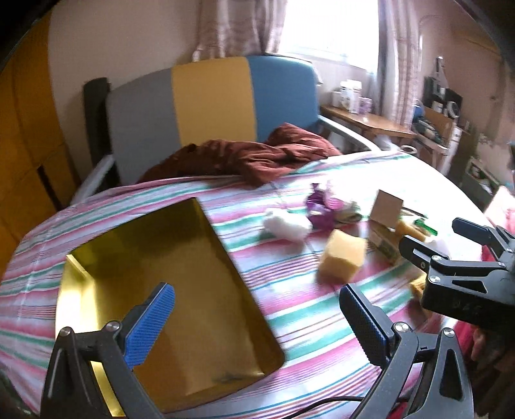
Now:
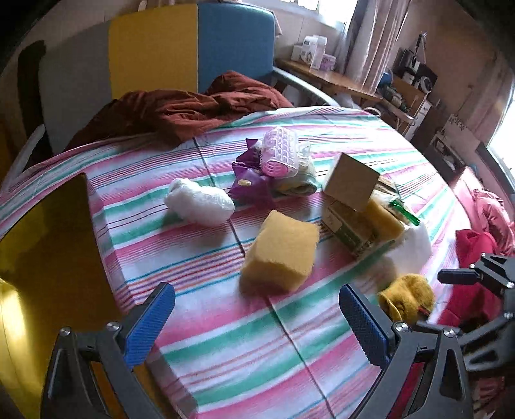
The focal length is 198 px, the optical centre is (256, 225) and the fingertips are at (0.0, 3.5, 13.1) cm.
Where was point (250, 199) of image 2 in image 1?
[320, 224]
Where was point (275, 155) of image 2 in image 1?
[333, 193]
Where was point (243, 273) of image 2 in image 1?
[318, 268]
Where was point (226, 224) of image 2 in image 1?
[303, 241]
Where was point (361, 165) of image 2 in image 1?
[391, 196]
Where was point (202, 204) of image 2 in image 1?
[290, 225]
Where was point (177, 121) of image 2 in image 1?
[259, 168]
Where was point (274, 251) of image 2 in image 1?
[340, 251]
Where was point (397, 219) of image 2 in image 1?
[420, 232]
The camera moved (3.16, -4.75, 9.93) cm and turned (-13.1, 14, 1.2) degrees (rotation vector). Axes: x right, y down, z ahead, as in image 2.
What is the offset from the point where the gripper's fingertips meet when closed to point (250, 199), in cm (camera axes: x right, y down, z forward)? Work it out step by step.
Match in image 1: (320, 224)
Lens distortion: small
Without the rotation = (320, 224) rotated by (13.1, -14, -1.2) degrees = (270, 178)
Shift in y = 178 - 199 = -21 px
Pixels from centre = 178 - 225 = -47 px
Depth = (focal length * move down - pixels from centre * move ahead) / shift = (198 * (-4.75) - (-47) * 9.93) / (-21) = (-940.5 - (-466.71)) / (-21) = -473.79 / (-21) = 22.6 cm
Right of the camera: about -0.6 cm
Down from the camera: about -3.1 cm
Offset = (right, down, depth) - fingertips = (-0.6, -3.1, 22.6) - (0.0, 3.5, 13.1) = (-0.6, -6.6, 9.5) cm
Between the fingers? no
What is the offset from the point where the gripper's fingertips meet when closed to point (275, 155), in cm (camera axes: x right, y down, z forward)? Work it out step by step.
Match in image 1: (333, 193)
Lens distortion: small
Without the rotation = (333, 193) rotated by (13.1, -14, -1.2) degrees = (283, 146)
Shift in y = 146 - 155 = -9 px, too small to triangulate
Depth by eye: about 22.0 cm
Right of the camera: about 2.2 cm
Down from the camera: about -8.2 cm
Offset = (right, down, depth) - fingertips = (2.2, -8.2, 22.0) - (0.0, 3.5, 13.1) = (2.2, -11.7, 8.9) cm
Between the fingers? no
